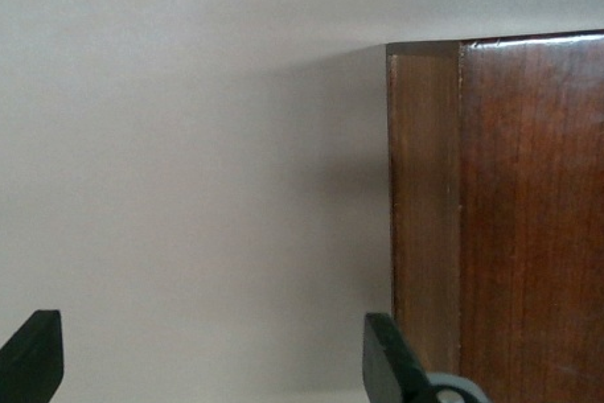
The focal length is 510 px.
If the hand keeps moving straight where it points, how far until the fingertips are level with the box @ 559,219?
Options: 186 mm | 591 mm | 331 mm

186 mm

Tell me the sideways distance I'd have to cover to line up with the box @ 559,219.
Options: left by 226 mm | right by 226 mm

right by 226 mm

